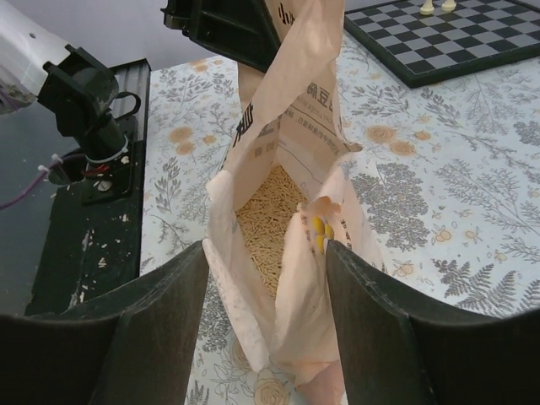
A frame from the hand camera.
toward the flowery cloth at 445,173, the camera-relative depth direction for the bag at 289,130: farther
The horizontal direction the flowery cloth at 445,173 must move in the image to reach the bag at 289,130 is left.
